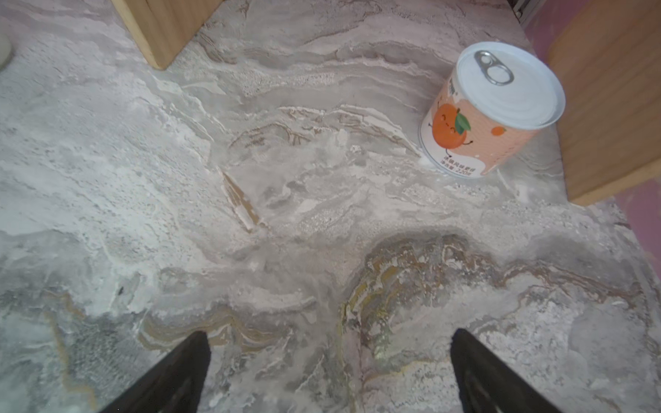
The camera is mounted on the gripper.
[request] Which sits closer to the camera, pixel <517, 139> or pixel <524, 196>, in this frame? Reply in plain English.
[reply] Pixel <517, 139> is closest.
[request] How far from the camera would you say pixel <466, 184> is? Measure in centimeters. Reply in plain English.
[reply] About 21.0 centimeters.
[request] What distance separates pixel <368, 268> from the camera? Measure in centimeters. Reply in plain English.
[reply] I'd estimate 17.4 centimeters.
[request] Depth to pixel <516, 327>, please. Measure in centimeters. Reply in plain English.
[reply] Somewhere near 16.9 centimeters.
